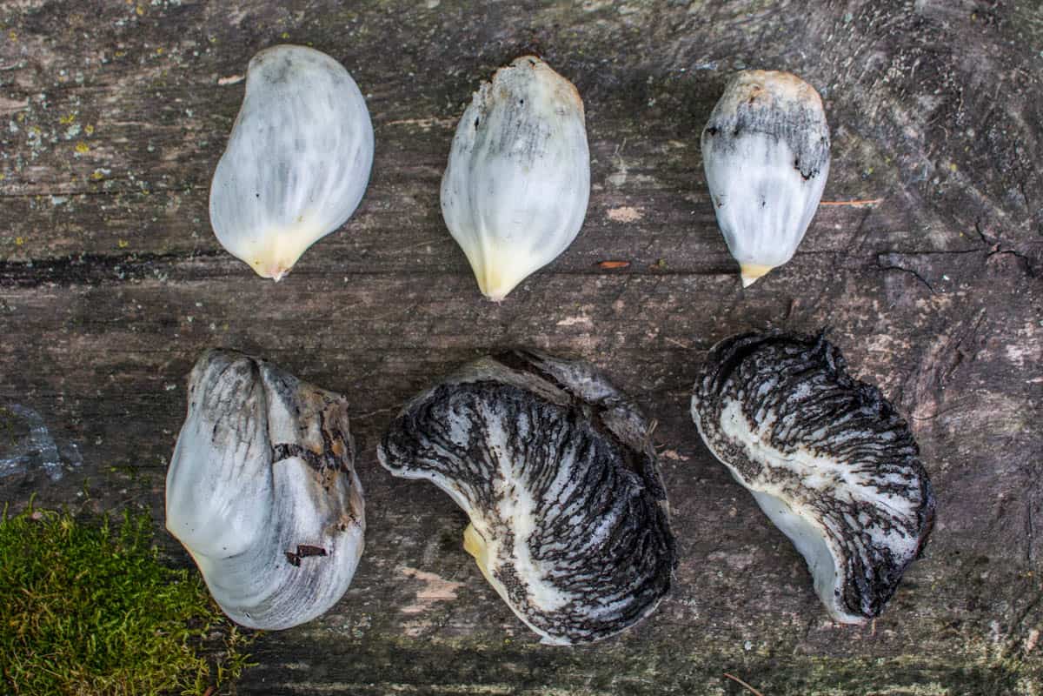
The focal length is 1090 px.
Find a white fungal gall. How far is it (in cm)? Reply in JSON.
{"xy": [819, 464], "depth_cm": 20.9}
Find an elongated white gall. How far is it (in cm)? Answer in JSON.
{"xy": [266, 491], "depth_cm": 20.5}
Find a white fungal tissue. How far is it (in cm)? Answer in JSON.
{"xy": [547, 490], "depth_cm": 20.8}
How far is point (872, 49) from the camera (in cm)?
21.4
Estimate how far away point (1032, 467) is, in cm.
22.5
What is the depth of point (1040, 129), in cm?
21.5
